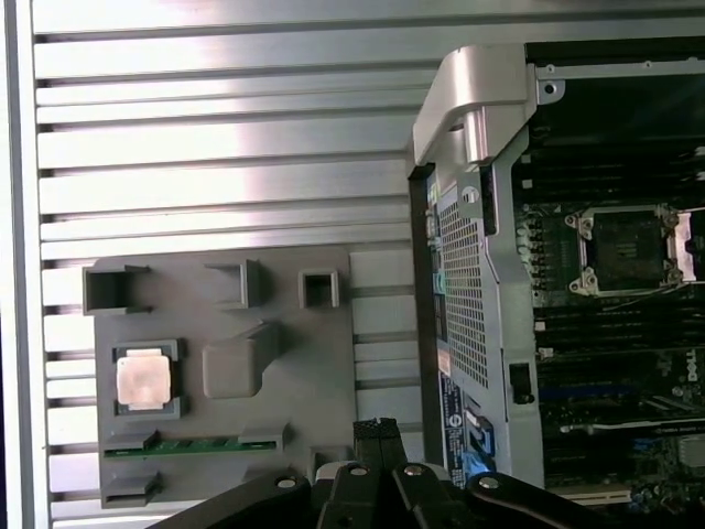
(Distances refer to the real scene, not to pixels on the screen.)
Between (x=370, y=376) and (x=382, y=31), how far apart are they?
30.6cm

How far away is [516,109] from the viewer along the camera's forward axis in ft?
0.710

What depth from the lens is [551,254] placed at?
1.187 ft

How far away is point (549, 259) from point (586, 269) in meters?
0.033

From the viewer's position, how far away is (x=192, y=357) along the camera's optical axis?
1.212 feet

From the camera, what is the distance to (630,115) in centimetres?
29.3

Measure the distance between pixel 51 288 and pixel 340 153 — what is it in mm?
278

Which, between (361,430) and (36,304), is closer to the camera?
(361,430)

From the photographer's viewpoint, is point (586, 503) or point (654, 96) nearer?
point (654, 96)

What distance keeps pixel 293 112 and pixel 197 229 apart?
132 mm

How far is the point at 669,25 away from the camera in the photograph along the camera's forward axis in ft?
1.297

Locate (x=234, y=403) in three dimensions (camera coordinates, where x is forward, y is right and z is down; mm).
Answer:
(369, -98, 114)

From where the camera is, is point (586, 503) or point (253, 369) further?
point (586, 503)

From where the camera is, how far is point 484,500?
0.331 ft

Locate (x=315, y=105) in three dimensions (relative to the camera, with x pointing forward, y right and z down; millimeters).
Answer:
(385, -31, -144)

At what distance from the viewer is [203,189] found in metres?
0.381

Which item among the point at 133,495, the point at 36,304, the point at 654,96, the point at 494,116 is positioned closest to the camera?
the point at 494,116

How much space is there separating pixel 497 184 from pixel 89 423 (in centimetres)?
37.8

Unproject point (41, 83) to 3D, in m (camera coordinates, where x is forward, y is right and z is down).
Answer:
(0.382, -0.273, -0.164)

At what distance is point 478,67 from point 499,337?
0.437 feet

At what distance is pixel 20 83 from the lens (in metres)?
0.381

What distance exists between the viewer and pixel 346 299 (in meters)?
0.376

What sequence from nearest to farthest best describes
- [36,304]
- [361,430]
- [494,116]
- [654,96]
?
[361,430] < [494,116] < [654,96] < [36,304]
